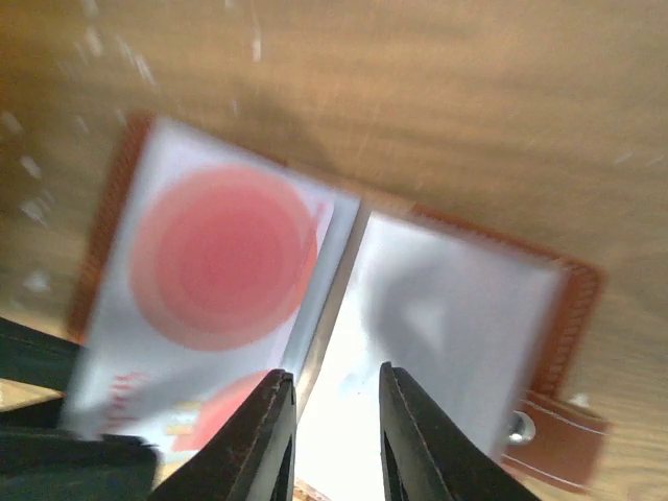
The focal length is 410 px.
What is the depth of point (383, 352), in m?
0.120
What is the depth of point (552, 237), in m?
0.131
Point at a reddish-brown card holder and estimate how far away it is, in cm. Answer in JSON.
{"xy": [579, 303], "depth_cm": 13.0}
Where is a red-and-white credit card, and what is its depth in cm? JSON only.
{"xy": [224, 261], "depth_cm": 12.9}
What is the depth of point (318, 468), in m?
0.125
